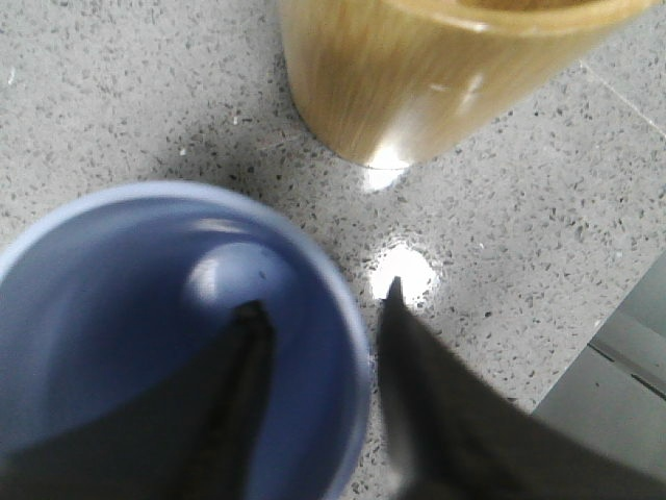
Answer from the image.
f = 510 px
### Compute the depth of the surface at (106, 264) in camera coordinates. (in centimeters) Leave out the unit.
12.8

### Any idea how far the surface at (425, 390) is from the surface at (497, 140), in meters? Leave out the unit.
0.147

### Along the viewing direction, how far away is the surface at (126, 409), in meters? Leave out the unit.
0.075

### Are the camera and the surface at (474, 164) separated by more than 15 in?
no

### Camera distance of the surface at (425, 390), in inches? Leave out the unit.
3.3

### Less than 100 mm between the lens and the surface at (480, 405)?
yes

